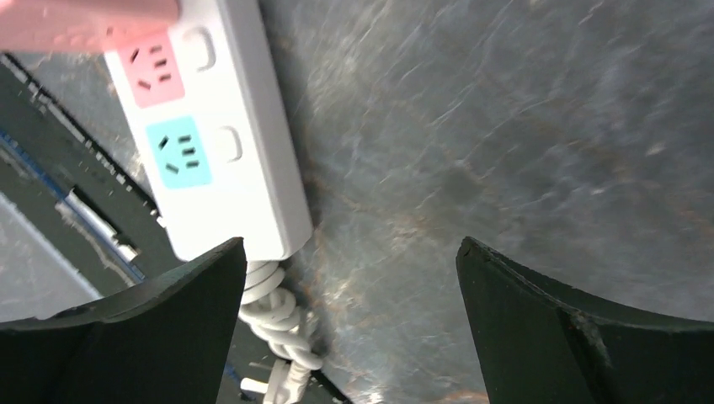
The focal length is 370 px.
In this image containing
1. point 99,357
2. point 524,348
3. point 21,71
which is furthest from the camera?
point 21,71

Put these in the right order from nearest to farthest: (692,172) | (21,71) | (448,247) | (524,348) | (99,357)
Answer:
1. (99,357)
2. (524,348)
3. (692,172)
4. (448,247)
5. (21,71)

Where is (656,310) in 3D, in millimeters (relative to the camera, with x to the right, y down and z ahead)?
(130, 46, 156)

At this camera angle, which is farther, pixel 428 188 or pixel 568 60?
pixel 428 188

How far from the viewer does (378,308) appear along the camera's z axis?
207 mm

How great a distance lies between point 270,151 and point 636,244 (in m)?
0.163

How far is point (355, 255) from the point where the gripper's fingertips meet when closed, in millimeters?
53

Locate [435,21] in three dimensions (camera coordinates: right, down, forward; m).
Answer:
(0.033, -0.074, 0.148)

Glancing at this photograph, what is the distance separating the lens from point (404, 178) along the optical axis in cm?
17.6

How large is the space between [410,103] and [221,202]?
0.103 metres

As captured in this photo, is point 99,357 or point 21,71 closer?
point 99,357

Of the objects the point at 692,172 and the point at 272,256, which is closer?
the point at 692,172

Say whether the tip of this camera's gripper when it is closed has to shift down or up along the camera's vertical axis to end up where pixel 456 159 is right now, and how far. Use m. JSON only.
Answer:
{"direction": "up", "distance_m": 0.036}

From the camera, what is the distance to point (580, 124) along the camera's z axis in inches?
5.61

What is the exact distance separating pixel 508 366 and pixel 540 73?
0.357 feet

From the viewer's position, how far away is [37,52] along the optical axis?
0.234m

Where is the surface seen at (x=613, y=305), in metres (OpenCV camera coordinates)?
(0.058, 0.023, 0.080)

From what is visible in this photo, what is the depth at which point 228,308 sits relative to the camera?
4.97 inches

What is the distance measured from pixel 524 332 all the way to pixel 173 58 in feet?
0.572

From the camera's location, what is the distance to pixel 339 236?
0.657 feet

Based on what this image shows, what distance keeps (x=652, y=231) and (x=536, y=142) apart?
59mm

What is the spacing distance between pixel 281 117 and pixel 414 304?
0.395ft

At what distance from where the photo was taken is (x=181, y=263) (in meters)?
0.253

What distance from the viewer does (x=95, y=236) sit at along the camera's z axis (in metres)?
0.276

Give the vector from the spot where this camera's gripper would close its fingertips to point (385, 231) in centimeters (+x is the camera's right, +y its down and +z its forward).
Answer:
(1.7, -0.2, 4.0)

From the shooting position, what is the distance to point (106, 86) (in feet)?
0.733

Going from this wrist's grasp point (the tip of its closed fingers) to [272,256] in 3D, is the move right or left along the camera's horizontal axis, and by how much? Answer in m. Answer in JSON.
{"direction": "left", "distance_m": 0.040}
